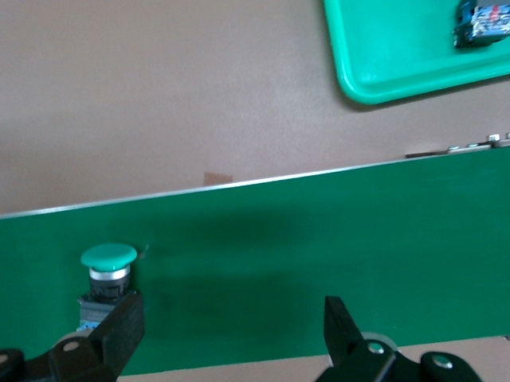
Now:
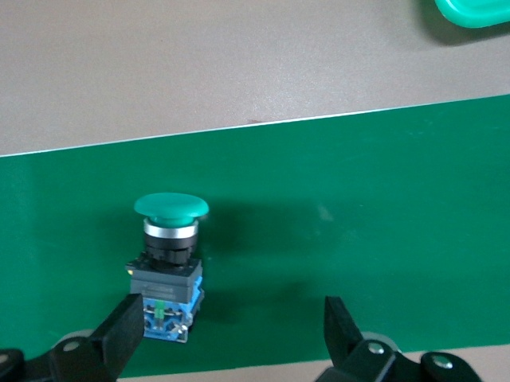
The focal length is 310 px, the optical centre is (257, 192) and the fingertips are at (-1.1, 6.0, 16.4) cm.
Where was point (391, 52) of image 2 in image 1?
[315, 118]
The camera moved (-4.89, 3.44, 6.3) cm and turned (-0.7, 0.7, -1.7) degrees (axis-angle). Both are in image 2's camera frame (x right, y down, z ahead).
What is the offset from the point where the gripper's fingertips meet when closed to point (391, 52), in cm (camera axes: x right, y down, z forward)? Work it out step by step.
Same point in image 1: (315, 118)
Lens distortion: small
Without the rotation = (315, 118) rotated by (0.7, -0.7, 1.7) degrees = (313, 116)
Disparity in x = 313 - 391 = -78 px
Pixels from centre = 313 - 257 = 56 px
Depth = (focal length * move right - pixels from centre * move ahead) / disparity = (310 * (-4.89) - 56 * 6.3) / (-78) = (-1515.9 - 352.8) / (-78) = -1868.7 / (-78) = 24.0 cm
Right of the camera ≈ 10.6 cm
Down from the camera ≈ -11.0 cm
From the fingertips = (right, down, depth) - fingertips = (10.6, -11.0, 24.0) - (-1.1, 6.0, 16.4) = (11.7, -17.0, 7.6) cm
Would the fingertips close on that exact spot? no
